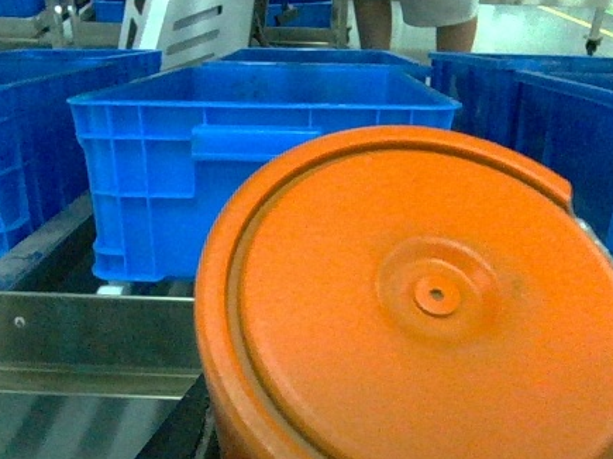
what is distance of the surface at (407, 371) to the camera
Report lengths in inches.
2.4 in.

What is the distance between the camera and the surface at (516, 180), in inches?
2.6 in.

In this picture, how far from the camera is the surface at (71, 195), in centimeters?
68.3 cm.

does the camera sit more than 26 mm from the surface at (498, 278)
Yes.

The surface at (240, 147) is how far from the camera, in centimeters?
45.0 cm.

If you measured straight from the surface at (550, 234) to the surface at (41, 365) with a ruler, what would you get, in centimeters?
50.0 cm.

